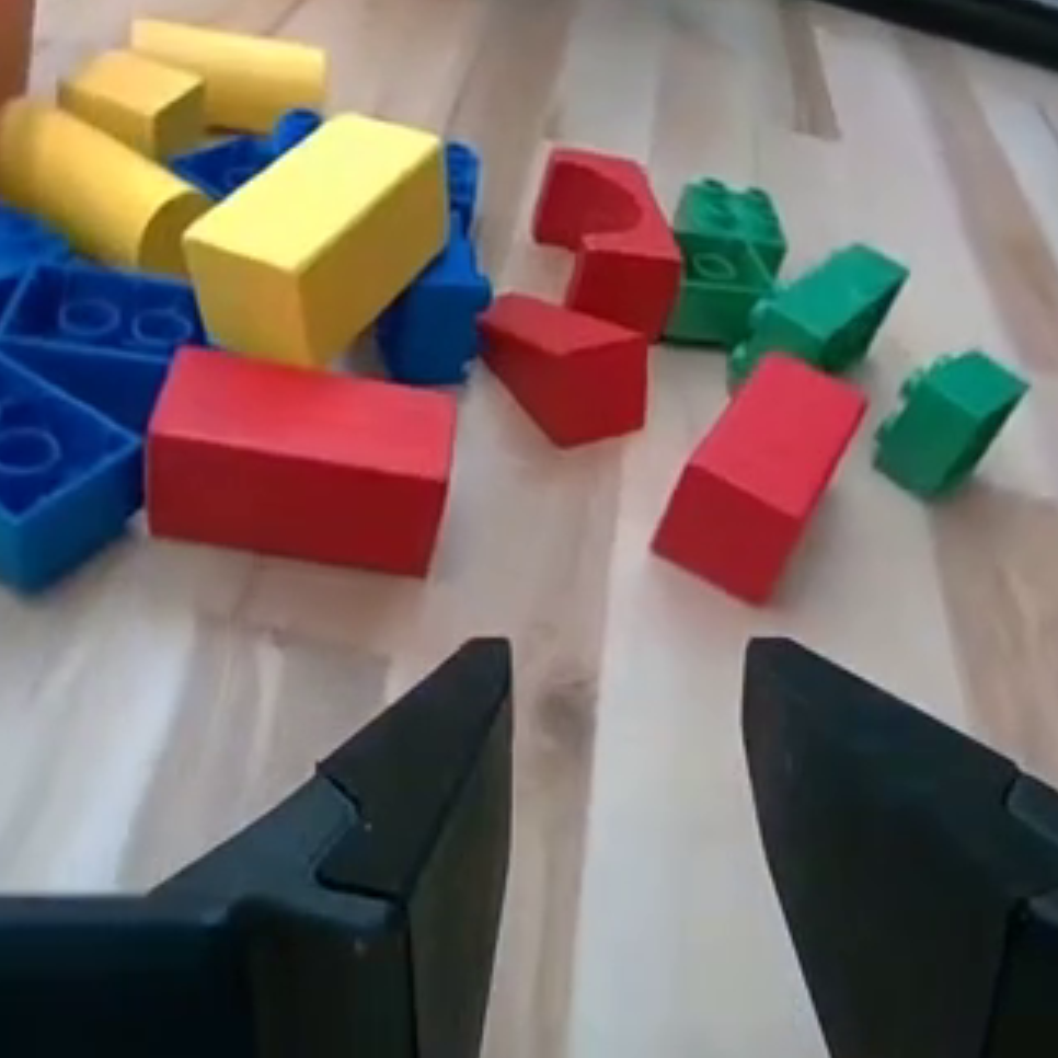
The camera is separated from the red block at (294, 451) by 21.1 centimeters.
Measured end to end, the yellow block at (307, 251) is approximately 6.9 centimeters.
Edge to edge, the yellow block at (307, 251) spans 3.8 centimeters.
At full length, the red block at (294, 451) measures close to 5.8 centimeters.
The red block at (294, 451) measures 3.8 centimeters across.
